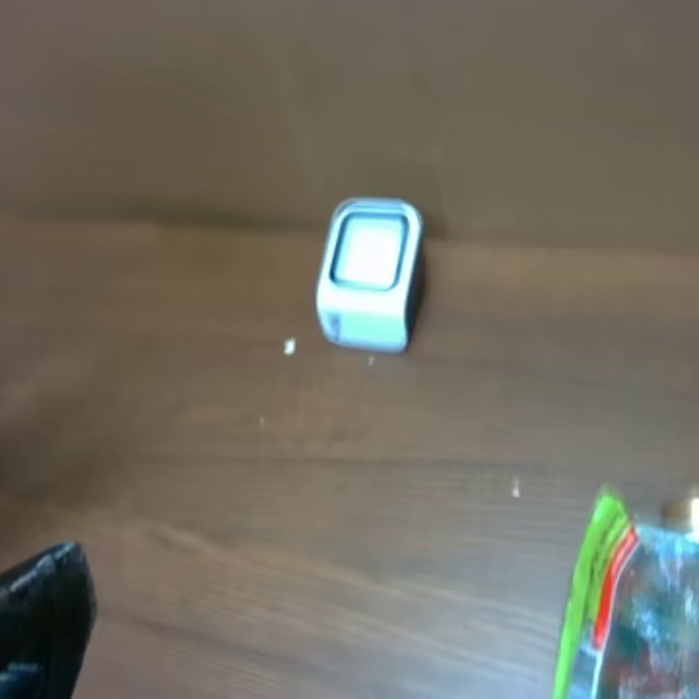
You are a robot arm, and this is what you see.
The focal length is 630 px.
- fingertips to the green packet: 0.367m.
